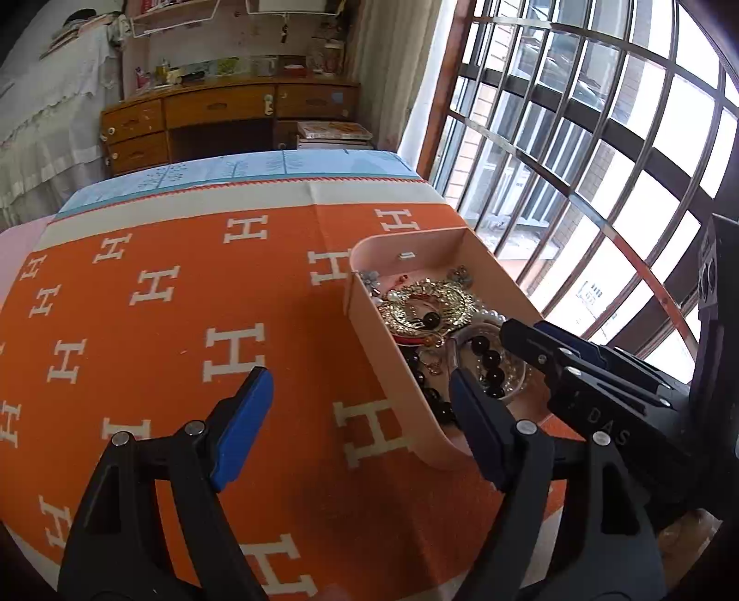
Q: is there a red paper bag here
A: no
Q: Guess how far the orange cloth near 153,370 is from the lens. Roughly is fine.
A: 0.15 m
